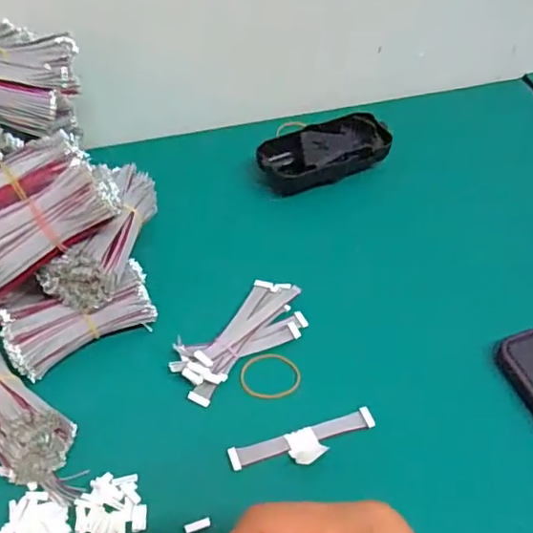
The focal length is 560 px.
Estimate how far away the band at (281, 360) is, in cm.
35.9
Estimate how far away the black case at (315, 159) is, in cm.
46.7
